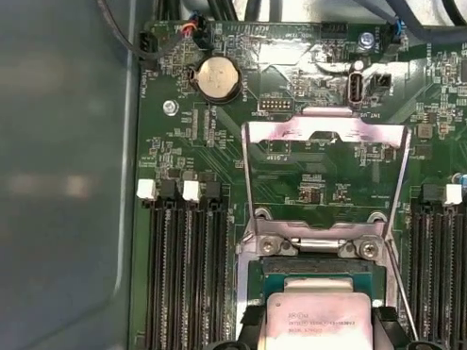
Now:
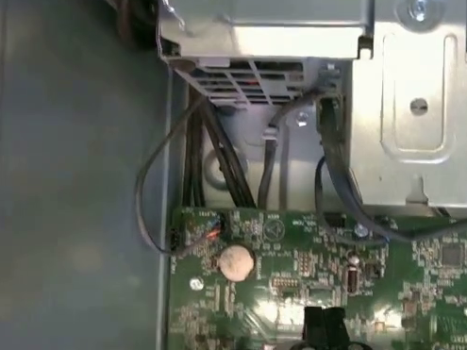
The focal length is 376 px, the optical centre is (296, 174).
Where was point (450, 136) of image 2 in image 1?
out of view
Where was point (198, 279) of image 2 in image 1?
[172, 102]
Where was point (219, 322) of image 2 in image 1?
[197, 153]
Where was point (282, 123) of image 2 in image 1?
out of view
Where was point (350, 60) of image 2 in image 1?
out of view
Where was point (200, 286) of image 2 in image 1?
[175, 109]
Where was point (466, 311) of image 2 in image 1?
out of view
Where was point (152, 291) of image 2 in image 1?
[115, 102]
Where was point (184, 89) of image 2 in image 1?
out of view
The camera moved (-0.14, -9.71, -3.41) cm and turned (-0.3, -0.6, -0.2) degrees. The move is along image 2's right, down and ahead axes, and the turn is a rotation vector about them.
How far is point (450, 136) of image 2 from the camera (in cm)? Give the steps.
Same point in image 1: out of view, so can't triangulate
Estimated depth ≈ 13.4 cm
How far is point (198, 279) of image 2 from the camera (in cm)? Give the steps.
Same point in image 1: (172, 102)
Lens distortion: small
With the camera's turn undone = (172, 102) rotated by (0.3, 0.6, 0.2) degrees = (176, 100)
Shift in y = 100 - 279 = -179 px
Pixels from centre = 100 - 174 = -74 px
Depth = (focal length × move down - pixels from centre × move ahead) / shift = (376 × (-9.71) - (-74) × (-3.41)) / (-179) = (-3650.96 - 252.34) / (-179) = -3903.3 / (-179) = 21.8 cm
